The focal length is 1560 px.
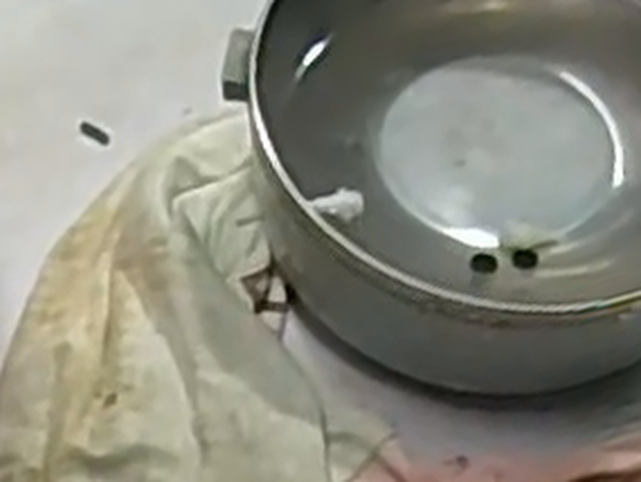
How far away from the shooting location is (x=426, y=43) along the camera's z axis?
1.450 ft

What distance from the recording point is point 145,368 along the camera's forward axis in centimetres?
41.7

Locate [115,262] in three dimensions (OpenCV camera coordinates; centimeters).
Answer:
(-5.8, 0.6, 44.9)

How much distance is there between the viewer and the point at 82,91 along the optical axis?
1.705 ft

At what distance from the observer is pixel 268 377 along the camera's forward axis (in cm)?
41.0

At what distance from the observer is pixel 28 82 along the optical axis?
522 millimetres

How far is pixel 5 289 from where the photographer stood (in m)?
0.458

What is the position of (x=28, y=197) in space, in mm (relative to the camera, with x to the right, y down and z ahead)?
(-89, -13, 485)

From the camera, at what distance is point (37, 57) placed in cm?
53.0

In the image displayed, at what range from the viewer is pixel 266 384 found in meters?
0.408

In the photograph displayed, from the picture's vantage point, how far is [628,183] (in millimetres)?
435

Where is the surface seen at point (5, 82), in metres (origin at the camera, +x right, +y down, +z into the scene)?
(-0.103, -0.052, 0.522)
